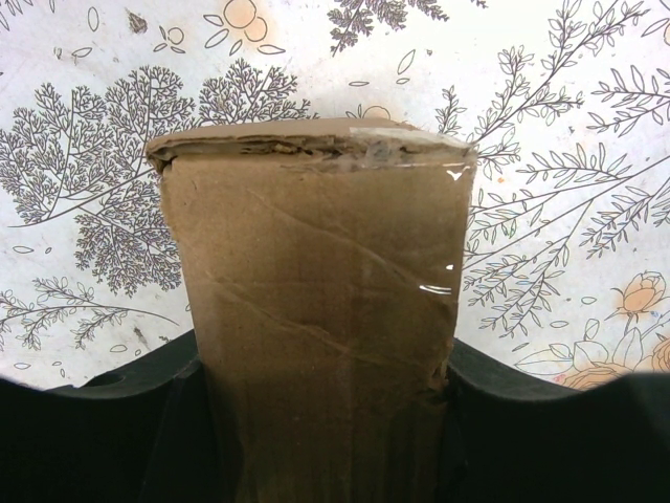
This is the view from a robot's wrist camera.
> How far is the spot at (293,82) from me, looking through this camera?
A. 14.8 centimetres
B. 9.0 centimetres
A
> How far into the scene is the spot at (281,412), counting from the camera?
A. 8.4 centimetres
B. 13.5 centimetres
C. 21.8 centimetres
A
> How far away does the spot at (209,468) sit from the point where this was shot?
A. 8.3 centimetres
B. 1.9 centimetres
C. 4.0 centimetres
A
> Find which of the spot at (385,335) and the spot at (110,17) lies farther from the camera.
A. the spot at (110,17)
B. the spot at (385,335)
A
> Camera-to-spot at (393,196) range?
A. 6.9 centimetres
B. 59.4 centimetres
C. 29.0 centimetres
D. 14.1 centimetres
A
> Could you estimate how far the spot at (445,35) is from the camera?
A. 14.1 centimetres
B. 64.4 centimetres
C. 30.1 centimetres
A
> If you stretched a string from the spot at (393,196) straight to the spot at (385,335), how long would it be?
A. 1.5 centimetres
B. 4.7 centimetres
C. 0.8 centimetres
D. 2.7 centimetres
D
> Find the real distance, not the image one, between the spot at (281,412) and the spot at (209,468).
1.9 centimetres
